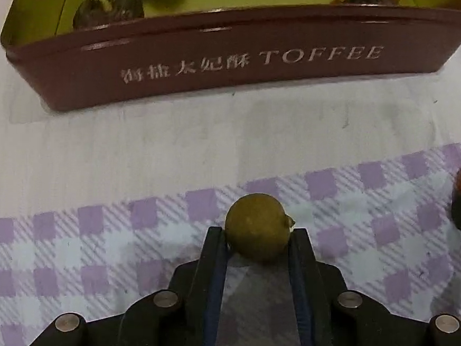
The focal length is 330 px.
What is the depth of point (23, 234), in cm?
12.1
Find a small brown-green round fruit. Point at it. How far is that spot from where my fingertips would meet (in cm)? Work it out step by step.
Where the fingertips would meet: at (251, 238), depth: about 13.1 cm
Small brown-green round fruit: at (257, 226), depth: about 11.1 cm
Ahead = object depth - fingertip depth = 11.1 - 13.1 = -2.0 cm
Right of the fingertips: about 0.2 cm
Down from the fingertips: about -1.0 cm
Straight-line distance = sqrt(ahead^2 + right^2 + down^2) = sqrt((-2.0)^2 + 0.2^2 + (-1.0)^2) = 2.2 cm
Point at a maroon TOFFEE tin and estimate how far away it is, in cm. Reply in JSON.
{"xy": [243, 58], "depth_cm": 13.5}
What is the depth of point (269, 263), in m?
0.127
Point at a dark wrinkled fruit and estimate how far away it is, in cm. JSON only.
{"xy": [108, 6], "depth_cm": 13.9}
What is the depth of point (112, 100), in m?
0.145
